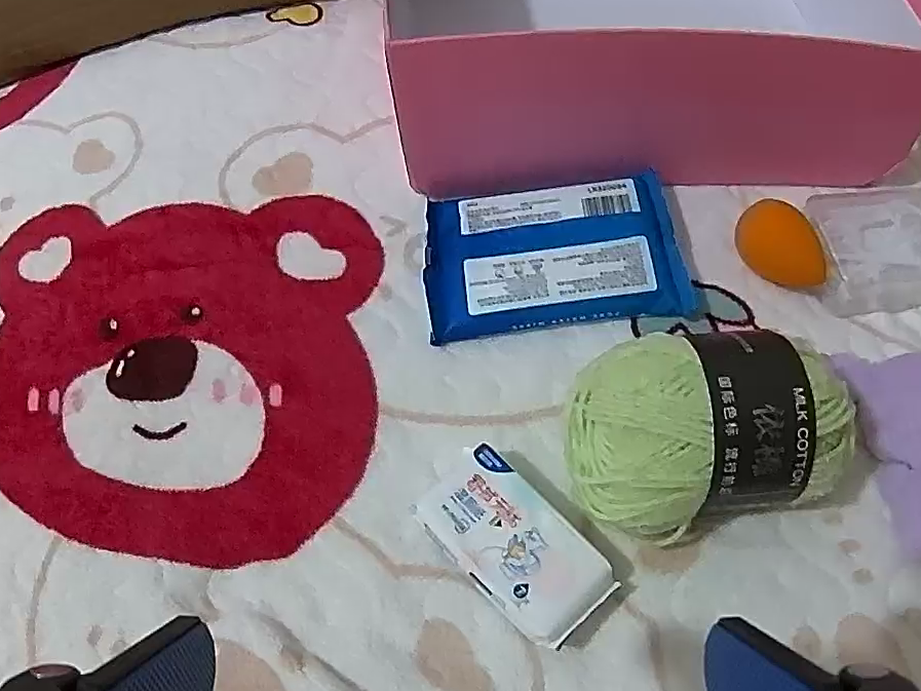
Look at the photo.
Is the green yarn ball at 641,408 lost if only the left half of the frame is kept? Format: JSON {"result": "yes"}
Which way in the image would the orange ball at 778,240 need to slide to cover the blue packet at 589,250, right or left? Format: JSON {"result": "left"}
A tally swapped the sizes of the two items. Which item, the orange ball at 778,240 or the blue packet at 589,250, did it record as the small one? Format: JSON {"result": "the blue packet"}
